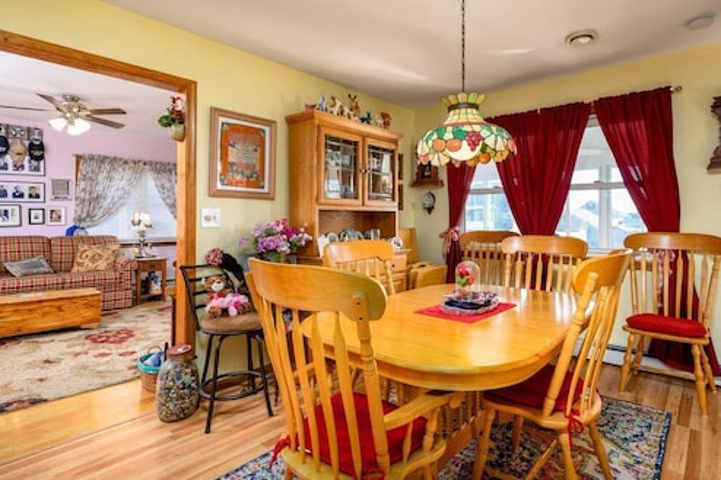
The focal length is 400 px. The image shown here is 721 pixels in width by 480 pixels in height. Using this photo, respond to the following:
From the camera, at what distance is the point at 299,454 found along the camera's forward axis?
3.98 feet

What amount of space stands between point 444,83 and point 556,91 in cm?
98

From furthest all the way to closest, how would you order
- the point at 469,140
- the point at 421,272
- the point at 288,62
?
the point at 421,272 → the point at 288,62 → the point at 469,140

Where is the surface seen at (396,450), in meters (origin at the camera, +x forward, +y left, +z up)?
(1.16, -0.11, -0.60)

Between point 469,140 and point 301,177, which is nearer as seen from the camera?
point 469,140

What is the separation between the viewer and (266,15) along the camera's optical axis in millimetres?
2367

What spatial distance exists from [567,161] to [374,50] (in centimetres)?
181

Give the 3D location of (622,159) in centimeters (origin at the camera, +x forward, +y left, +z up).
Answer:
(285, -203, 62)

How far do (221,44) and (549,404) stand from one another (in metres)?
2.93

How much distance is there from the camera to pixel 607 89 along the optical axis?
2969 millimetres

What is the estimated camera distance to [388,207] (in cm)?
363

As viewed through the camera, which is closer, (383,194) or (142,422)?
(142,422)

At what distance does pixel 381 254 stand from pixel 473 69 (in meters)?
1.86

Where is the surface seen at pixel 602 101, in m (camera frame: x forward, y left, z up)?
(2.93, -1.93, 1.10)

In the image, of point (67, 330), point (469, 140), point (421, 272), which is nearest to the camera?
point (469, 140)

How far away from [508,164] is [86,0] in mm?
3166

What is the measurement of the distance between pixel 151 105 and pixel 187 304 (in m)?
3.04

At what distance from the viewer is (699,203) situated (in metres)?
2.60

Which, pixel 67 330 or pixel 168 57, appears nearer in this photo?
pixel 168 57

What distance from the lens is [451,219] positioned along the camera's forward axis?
13.1 ft

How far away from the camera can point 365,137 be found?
11.1 feet

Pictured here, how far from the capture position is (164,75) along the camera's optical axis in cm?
256

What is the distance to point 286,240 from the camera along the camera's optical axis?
2.86 meters
